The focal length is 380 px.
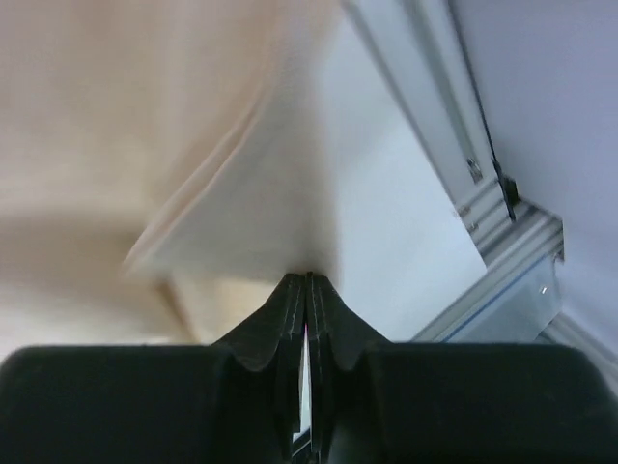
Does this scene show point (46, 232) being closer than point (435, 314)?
Yes

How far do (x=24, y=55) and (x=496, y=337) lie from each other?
0.519 meters

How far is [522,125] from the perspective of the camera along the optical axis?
267 millimetres

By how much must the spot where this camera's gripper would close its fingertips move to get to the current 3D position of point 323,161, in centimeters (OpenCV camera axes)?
(1.0, -5.0, 2.5)

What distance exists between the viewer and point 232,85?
135mm

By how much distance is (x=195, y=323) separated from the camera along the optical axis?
0.175 metres

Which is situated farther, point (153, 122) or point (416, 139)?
point (416, 139)

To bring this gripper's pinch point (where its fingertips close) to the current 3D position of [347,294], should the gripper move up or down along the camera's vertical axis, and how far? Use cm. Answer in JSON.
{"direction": "down", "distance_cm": 2.6}

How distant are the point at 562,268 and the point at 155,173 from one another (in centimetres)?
43.1

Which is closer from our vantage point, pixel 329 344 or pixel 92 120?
pixel 329 344

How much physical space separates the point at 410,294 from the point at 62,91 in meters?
0.266

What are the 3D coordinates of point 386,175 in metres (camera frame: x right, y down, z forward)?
(0.045, -0.031, 0.213)

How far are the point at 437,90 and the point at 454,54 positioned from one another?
0.021 meters

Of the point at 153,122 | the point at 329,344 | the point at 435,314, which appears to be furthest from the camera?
the point at 435,314

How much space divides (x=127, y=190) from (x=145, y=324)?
61 millimetres

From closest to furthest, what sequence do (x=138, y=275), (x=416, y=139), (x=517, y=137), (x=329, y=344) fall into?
(x=329, y=344) → (x=138, y=275) → (x=416, y=139) → (x=517, y=137)

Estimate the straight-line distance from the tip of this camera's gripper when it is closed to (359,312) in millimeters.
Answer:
151

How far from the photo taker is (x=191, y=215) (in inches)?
5.88

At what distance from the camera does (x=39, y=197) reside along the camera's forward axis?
0.127 metres

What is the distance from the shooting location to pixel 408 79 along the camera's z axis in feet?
0.663

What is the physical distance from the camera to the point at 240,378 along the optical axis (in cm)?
3.9

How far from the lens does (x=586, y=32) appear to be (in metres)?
0.172

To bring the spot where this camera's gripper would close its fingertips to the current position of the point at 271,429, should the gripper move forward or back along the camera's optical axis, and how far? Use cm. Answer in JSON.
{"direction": "back", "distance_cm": 9.2}

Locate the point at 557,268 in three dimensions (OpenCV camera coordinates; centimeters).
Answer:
(27.9, 4.2, 41.8)

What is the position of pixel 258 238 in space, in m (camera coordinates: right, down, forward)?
(-0.021, 0.003, 0.164)

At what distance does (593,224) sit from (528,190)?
0.059m

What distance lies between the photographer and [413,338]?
361 mm
